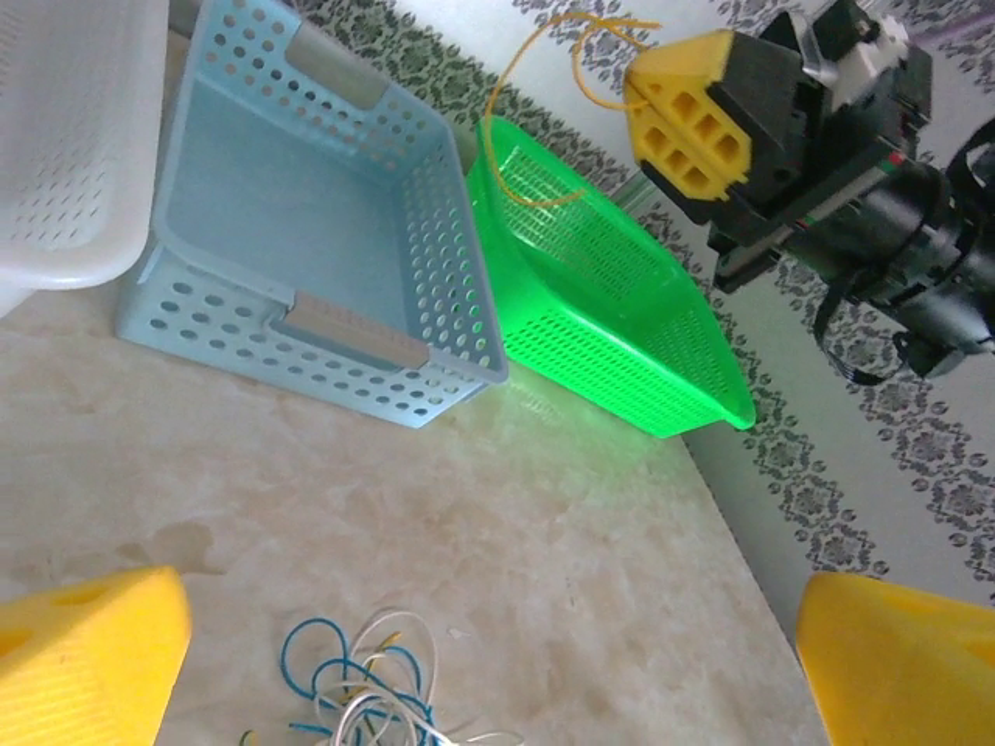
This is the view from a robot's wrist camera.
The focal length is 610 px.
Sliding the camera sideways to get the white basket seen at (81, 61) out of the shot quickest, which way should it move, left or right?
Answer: right
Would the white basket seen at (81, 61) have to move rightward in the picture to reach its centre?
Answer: yes
